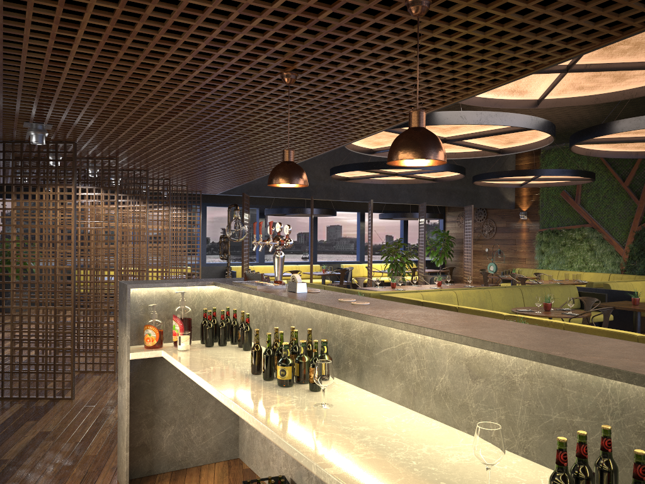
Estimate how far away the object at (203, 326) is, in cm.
406.6
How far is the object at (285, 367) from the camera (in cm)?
292.0
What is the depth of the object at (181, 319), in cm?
395.8
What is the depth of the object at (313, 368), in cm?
283.1
